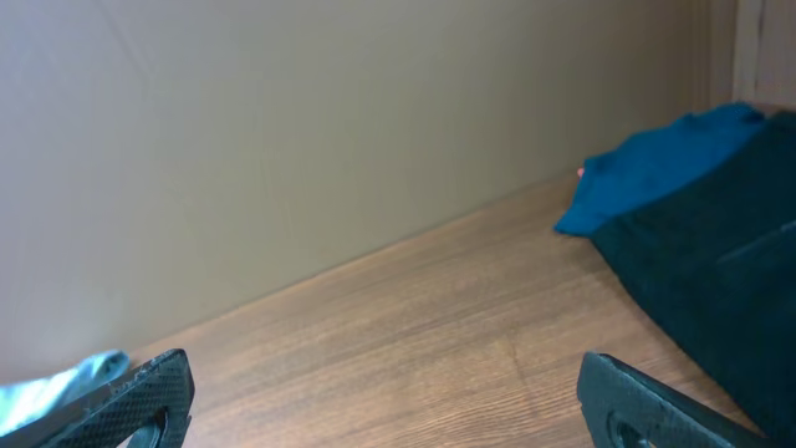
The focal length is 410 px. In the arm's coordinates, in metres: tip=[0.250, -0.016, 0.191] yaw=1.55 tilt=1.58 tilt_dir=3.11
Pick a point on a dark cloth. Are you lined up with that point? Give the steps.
Dark cloth: at (698, 250)
Where the gripper would land if lowered vertically: below the image
Gap right in the image ~ 0.206 m
Gap up in the image ~ 0.230 m
Image right, in the arm's axes = (cos(yaw), sin(yaw)) = (cos(1.55), sin(1.55)) = (0.021, 1.000)
Image up, in the arm's axes = (-sin(yaw), cos(yaw)) = (-1.000, 0.021)
Move = gap right * image right + gap up * image up = 0.206 * (0.021, 1.000) + 0.230 * (-1.000, 0.021) = (-0.226, 0.211) m
New position = tip + move = (0.250, -0.016) + (-0.226, 0.211) = (0.024, 0.195) m
Length of the move = sqrt((-0.226)**2 + 0.211**2) = 0.309 m
Lined up (within 0.02 m)? 0.309 >= 0.02, so no
